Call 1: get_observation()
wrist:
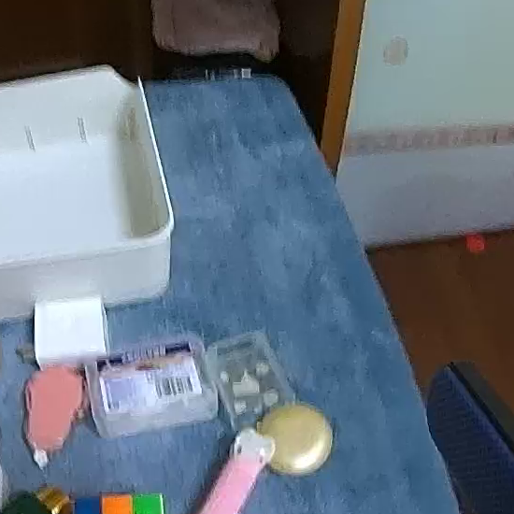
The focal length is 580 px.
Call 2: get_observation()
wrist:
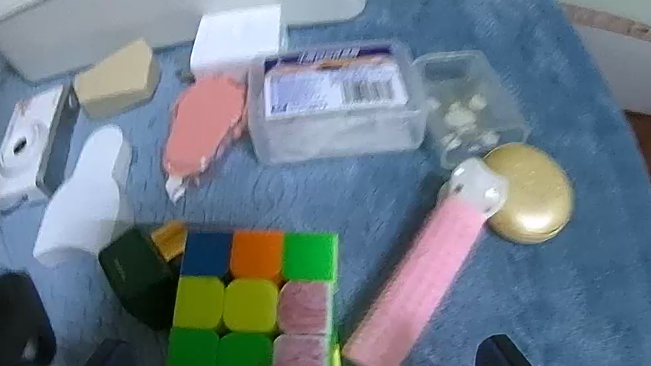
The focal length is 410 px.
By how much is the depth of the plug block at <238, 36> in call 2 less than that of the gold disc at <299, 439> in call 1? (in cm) 13.9 cm
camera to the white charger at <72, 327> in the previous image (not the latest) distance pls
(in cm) 42.4 cm
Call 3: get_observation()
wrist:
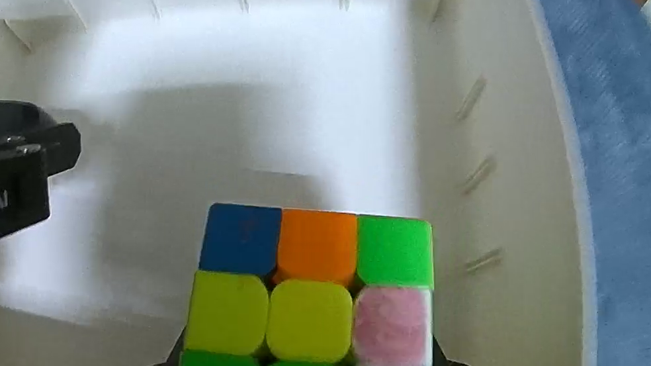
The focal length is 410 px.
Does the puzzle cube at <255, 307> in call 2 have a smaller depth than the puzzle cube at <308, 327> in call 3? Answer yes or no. No
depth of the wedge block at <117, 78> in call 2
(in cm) 23.1 cm
